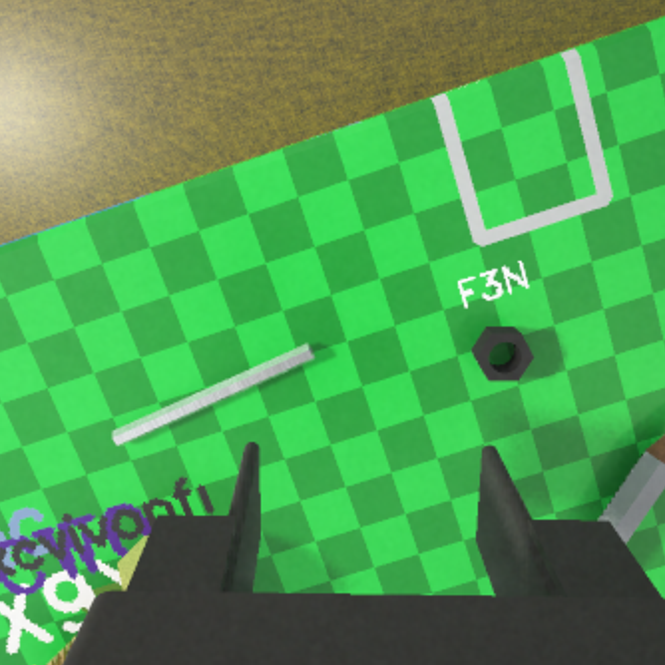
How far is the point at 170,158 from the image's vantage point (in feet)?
2.95

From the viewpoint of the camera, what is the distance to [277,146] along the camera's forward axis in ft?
2.95

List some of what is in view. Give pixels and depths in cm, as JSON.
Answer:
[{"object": "nut", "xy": [512, 365], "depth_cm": 19.3}]

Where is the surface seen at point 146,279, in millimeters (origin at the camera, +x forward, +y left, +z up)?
(188, 48, 13)

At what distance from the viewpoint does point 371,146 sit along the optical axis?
0.18 metres

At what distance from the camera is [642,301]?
19.4cm

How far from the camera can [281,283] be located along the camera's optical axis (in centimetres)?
18.9

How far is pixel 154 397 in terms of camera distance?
196mm

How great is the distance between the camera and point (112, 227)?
18.4cm

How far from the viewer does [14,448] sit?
0.20m

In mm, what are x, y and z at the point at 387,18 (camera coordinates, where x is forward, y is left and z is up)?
(865, -64, 370)
